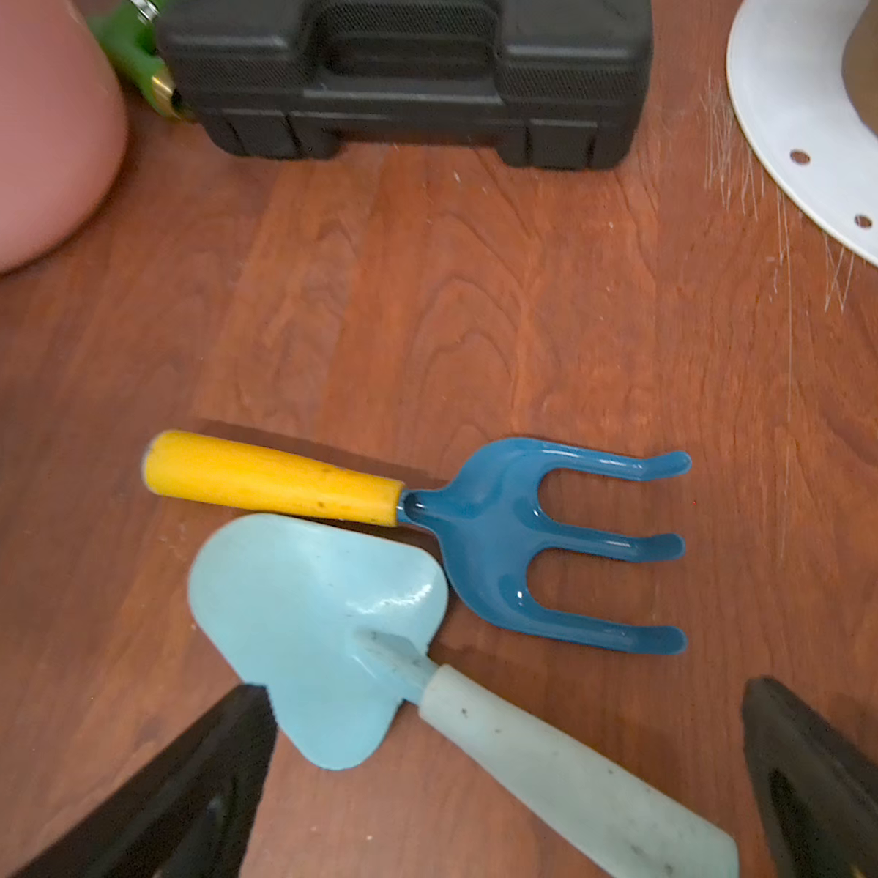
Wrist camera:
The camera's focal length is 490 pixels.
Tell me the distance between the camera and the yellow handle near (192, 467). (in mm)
195 millimetres
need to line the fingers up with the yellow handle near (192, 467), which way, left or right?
left
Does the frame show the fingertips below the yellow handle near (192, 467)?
yes
